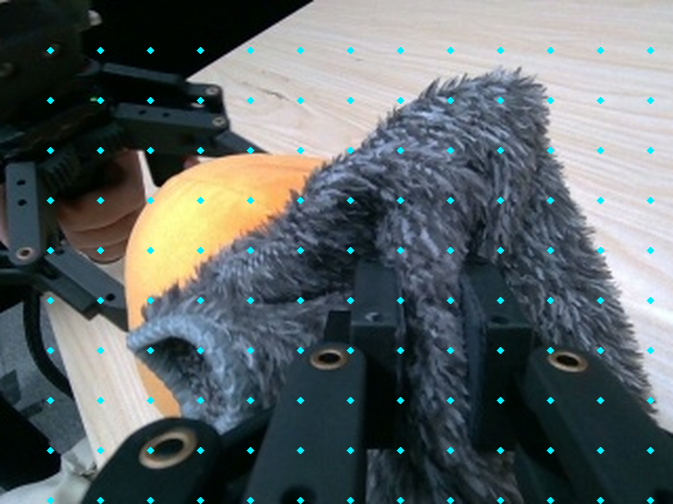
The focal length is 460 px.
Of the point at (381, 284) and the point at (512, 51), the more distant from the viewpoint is the point at (512, 51).
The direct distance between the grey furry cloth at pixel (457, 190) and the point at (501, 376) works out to 1.5 in.
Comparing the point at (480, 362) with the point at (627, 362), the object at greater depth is the point at (627, 362).
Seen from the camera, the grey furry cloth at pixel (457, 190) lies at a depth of 3.6 in.
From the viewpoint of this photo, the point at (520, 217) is 3.8 in away.
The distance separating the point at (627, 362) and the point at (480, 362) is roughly 1.8 in.
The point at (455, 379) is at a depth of 3.1 in.
